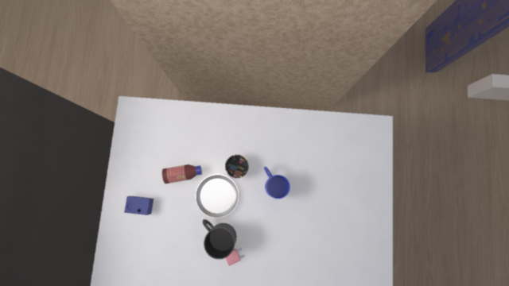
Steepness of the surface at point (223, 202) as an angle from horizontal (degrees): 0°
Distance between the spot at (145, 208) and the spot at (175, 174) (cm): 13.6 centimetres
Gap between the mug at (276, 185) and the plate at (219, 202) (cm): 8.5 centimetres
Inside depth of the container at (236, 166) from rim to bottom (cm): 5.0 centimetres
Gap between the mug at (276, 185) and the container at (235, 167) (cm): 4.7 centimetres
